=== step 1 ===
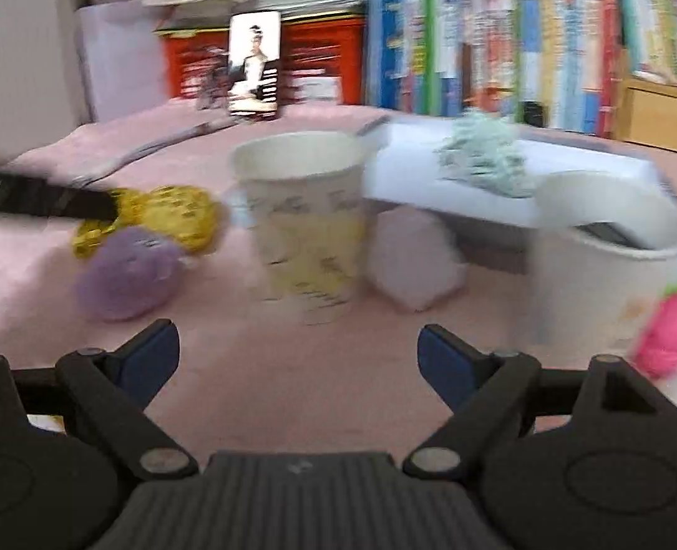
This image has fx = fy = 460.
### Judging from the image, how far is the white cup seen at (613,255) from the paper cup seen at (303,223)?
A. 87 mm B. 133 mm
B

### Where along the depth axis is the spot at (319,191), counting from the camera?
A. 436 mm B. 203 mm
B

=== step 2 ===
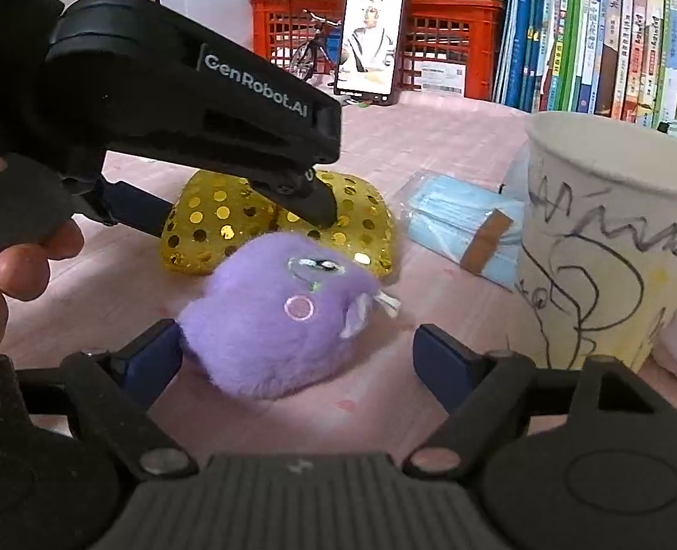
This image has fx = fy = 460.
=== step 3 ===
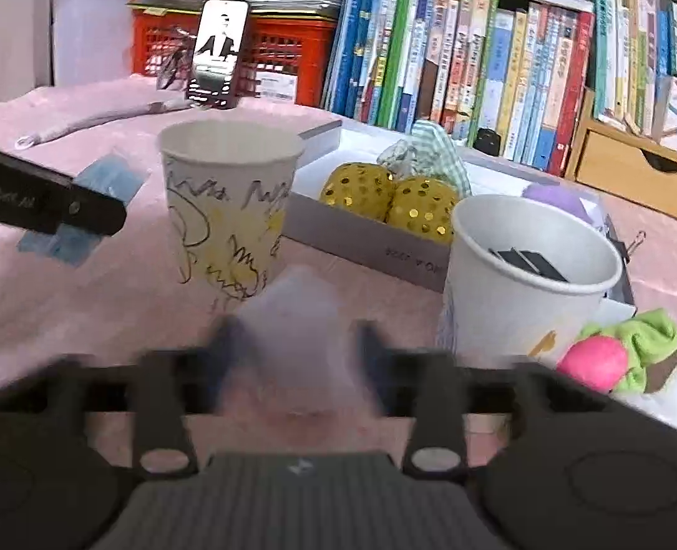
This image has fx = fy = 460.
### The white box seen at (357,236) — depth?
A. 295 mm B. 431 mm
A

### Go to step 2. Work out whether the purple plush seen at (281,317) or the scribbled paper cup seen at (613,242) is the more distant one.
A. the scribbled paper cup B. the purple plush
B

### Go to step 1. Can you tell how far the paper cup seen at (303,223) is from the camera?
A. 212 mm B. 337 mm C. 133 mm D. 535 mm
A

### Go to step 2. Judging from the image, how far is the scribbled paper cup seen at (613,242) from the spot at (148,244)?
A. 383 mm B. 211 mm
B

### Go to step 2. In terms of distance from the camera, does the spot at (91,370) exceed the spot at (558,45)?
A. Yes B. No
B

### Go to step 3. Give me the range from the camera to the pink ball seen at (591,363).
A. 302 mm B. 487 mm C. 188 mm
C

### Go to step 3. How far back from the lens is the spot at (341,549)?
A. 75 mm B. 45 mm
B

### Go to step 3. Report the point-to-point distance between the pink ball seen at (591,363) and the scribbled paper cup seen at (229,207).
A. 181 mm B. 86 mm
A

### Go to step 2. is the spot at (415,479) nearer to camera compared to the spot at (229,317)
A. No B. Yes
B

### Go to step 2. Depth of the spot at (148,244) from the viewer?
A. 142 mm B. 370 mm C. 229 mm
C

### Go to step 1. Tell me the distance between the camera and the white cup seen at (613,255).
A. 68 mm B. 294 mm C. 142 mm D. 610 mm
C

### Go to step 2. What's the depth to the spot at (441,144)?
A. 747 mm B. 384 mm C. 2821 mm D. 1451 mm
B

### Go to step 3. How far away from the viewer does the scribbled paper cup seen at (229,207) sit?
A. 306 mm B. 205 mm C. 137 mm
B

